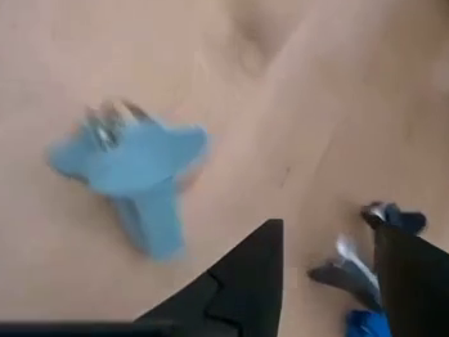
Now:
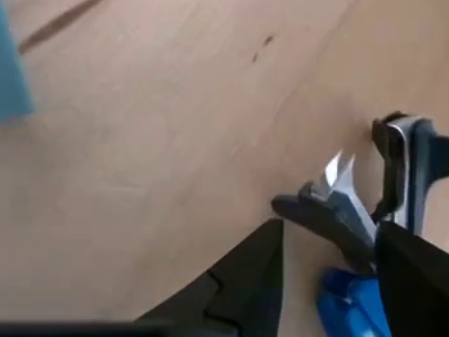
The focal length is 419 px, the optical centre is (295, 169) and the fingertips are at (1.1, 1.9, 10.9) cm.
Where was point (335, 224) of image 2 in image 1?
[350, 281]
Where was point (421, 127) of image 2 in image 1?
[391, 208]
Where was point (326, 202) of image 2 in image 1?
[342, 268]
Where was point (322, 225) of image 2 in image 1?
[342, 283]
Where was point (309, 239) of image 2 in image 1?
[333, 293]
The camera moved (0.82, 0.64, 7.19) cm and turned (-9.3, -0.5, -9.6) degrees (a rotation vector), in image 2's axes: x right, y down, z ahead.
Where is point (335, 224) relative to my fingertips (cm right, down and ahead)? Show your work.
Same point in image 1: (350, 281)
Lens distortion: small
Without the rotation = (350, 281) rotated by (9.3, 0.5, 9.6) degrees = (339, 219)
Disparity in y = 219 − 224 = -5 px, too small to triangulate
Depth ≈ 11.3 cm
Right of the camera = (x − centre x) × depth / focal length = (335 − 295) × 11.3 / 419 = 1.1 cm
Down from the camera = (y − centre y) × depth / focal length = (224 − 169) × 11.3 / 419 = 1.5 cm
Offset = (right, down, depth) − fingertips = (1.1, 1.5, 11.3) − (1.1, 1.9, 10.9) = (0.0, -0.4, 0.4) cm
Would the fingertips close on that exact spot? yes
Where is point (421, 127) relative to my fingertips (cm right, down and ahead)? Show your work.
Same point in image 1: (391, 208)
Lens distortion: small
Without the rotation = (391, 208) rotated by (9.3, 0.5, 9.6) degrees = (392, 156)
Disparity in x = 392 − 421 = -29 px
Pixels from centre = 392 − 295 = 97 px
Depth = (focal length × move right − pixels from centre × move ahead) / disparity = (419 × 0.82 − 97 × 7.19) / (-29) = (343.58 − 697.43) / (-29) = -353.85 / (-29) = 12.2 cm
Right of the camera = (x − centre x) × depth / focal length = (421 − 295) × 12.2 / 419 = 3.7 cm
Down from the camera = (y − centre y) × depth / focal length = (127 − 169) × 12.2 / 419 = -1.2 cm
Offset = (right, down, depth) − fingertips = (3.7, -1.2, 12.2) − (1.1, 1.9, 10.9) = (2.6, -3.1, 1.3) cm
Would the fingertips close on that exact spot? no
